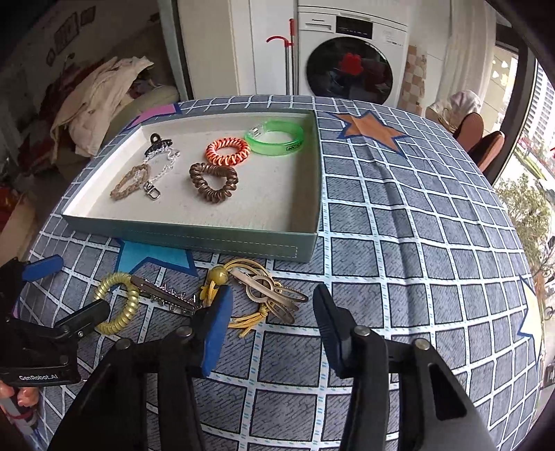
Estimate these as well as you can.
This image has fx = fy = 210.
The camera sees the blue-grey checked cloth seen at column 399, row 243 at a depth of 0.16 m.
The camera sees the yellow keychain seen at column 263, row 294 at a depth of 0.14 m.
The camera sees the grey-green tray seen at column 194, row 239 at a depth of 0.15 m.
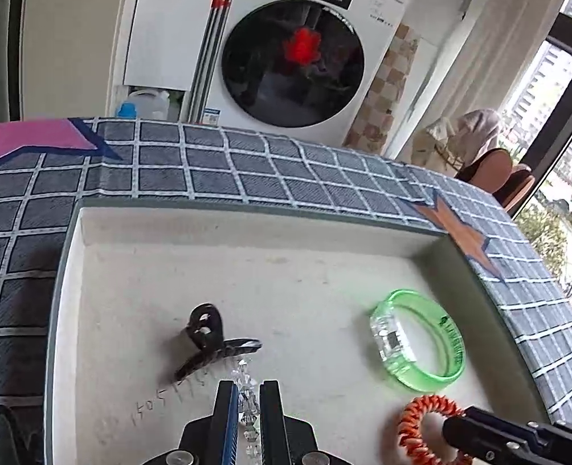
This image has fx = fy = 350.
The camera sees the surface at column 81, row 407 at a depth of 0.14 m.
The camera sees the washing machine seen at column 298, row 66 at a depth of 1.16 m.
The camera sees the shallow white tray seen at column 155, row 231 at a depth of 0.23 m.
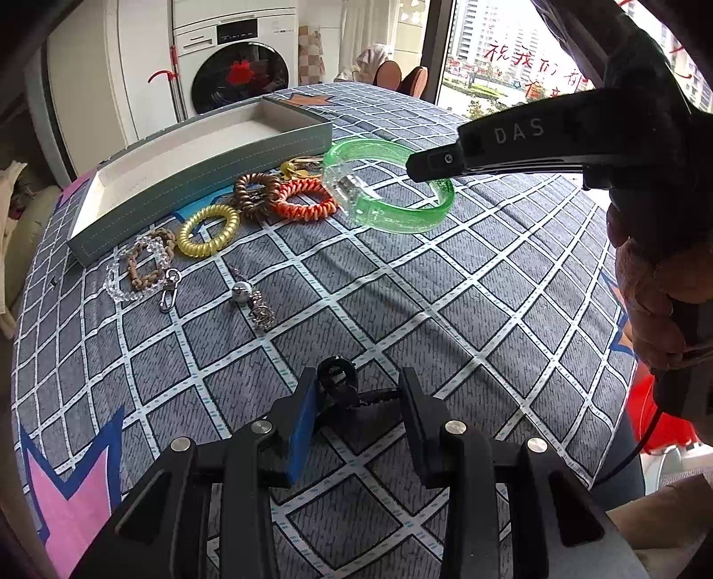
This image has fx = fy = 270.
The camera sees the surface at column 527, row 289 at a depth of 0.20 m.
The camera sees the small silver charm seen at column 243, row 292 at a depth of 0.17 m.
The camera sees the surface at column 203, row 384 at a depth of 0.14 m.
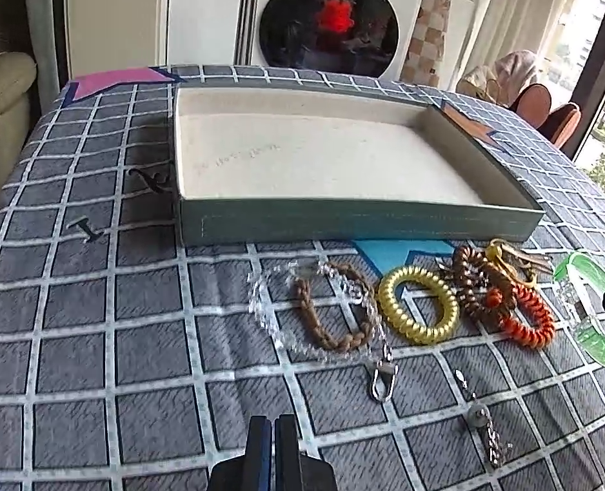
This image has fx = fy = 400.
The camera sees the washing machine seen at column 337, row 7 at a depth of 1.25 m.
The camera sees the shallow grey-green tray seen at column 362, row 223 at a depth of 0.31 m.
The camera sees the surface at column 315, row 263 at a depth of 0.29 m.
